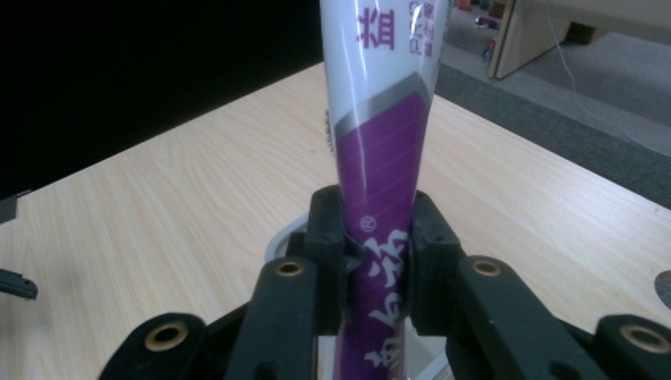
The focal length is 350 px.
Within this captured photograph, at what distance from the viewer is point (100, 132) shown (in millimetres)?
480

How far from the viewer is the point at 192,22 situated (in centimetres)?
48.2

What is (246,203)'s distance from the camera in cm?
38.7

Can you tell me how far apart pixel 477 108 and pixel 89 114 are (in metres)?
1.41

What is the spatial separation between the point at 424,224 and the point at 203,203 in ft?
1.17

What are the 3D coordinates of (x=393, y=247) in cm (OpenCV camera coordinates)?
(1.3, 1.3, 7.8)

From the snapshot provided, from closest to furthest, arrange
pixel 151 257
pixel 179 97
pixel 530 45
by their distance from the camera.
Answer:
pixel 151 257
pixel 179 97
pixel 530 45

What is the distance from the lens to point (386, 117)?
2.89 inches

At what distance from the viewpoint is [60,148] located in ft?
1.51

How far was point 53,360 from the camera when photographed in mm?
288

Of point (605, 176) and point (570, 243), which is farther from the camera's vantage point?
point (605, 176)

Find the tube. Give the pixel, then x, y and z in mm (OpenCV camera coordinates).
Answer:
(383, 151), at (11, -8, 74)

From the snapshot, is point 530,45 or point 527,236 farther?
point 530,45

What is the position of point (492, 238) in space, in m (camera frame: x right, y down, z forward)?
(0.152, 0.047, 0.329)

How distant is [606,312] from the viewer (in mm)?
274

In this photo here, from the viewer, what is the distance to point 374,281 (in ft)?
0.26

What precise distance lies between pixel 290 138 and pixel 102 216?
24.0cm

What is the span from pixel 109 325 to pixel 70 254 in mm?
112
